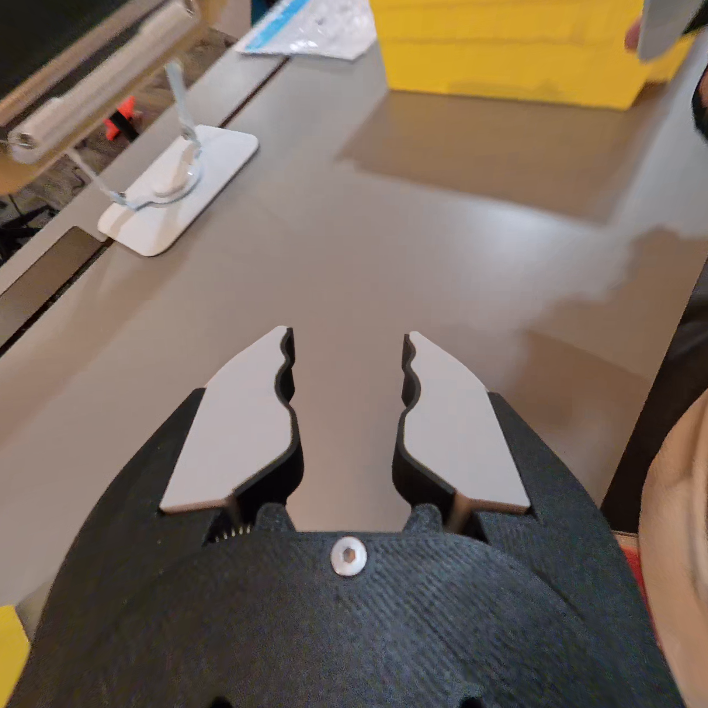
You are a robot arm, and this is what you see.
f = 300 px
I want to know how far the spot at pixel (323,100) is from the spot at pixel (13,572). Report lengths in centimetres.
61.3 cm

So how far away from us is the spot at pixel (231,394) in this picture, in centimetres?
9.0 cm

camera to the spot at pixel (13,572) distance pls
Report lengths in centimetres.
24.8 cm

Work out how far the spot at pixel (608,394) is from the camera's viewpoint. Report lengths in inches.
7.7 in

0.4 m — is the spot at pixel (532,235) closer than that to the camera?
yes

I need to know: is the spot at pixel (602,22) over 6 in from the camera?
yes

